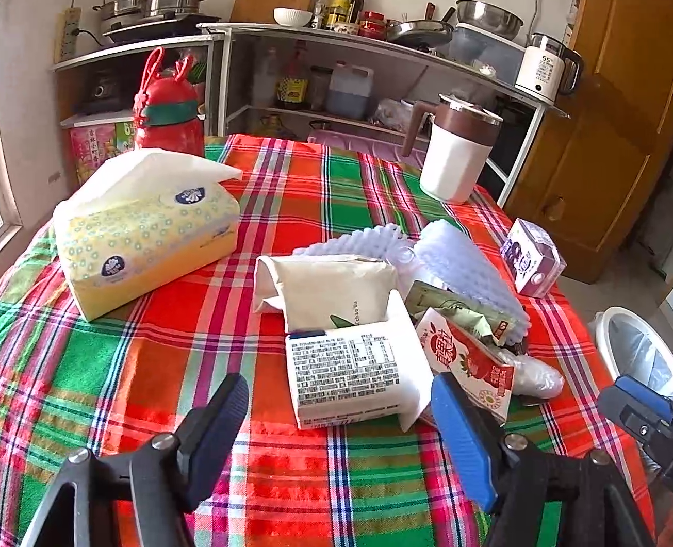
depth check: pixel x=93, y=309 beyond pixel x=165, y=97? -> nope
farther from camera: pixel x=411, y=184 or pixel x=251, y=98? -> pixel x=251, y=98
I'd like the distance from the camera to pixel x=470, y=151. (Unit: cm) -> about 35.0 cm
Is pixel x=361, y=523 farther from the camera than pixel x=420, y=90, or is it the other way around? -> pixel x=420, y=90
